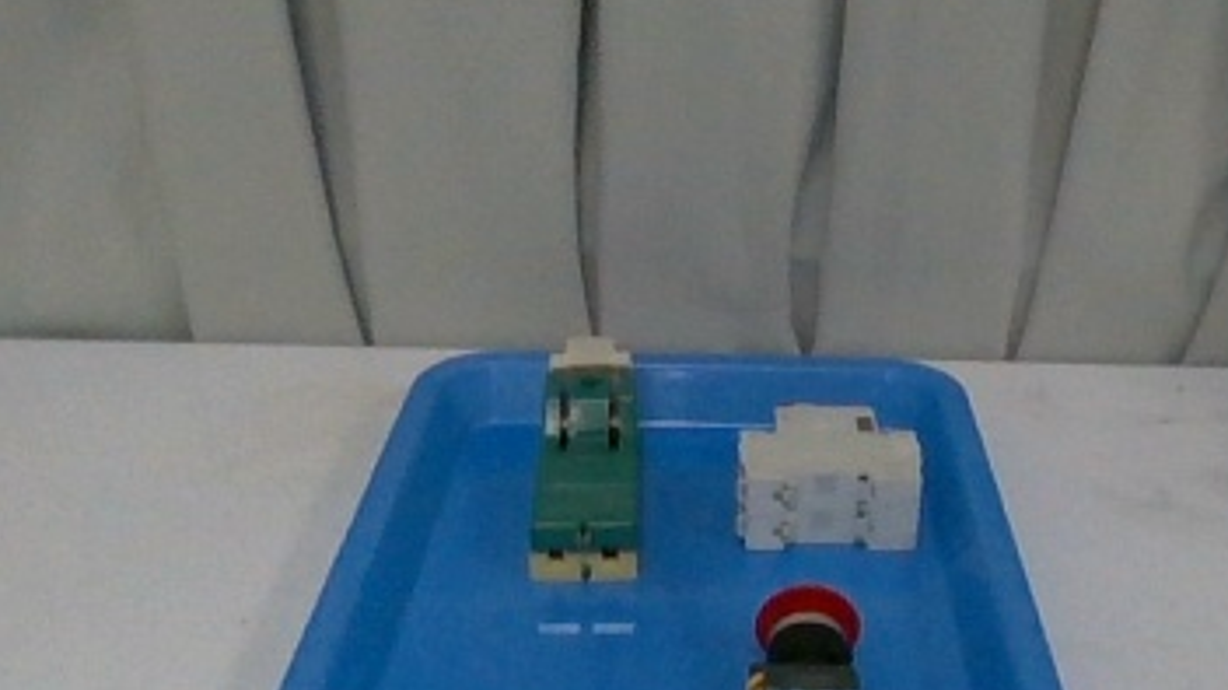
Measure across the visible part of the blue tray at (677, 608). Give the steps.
Actual span ≈ 25.9 cm
Opposite edges: (321, 604), (1038, 613)
Apparent span = √((1038 - 321)² + (613 - 604)²) = 717 px
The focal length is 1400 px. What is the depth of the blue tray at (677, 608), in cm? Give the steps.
Depth = focal length · actual span / apparent span = 1400 · 25.9 / 717 = 50.6 cm
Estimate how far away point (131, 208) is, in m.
0.71
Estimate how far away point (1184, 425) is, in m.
0.69
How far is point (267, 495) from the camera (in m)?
0.62
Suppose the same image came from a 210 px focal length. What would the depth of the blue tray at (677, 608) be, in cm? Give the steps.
Depth = focal length · actual span / apparent span = 210 · 25.9 / 717 = 7.6 cm
